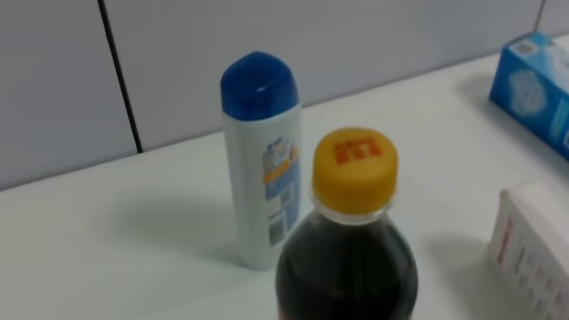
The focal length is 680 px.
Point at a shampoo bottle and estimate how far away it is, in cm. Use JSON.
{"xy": [262, 158], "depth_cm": 39.3}
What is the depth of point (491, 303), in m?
0.459
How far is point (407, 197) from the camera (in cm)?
52.4
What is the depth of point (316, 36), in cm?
55.7
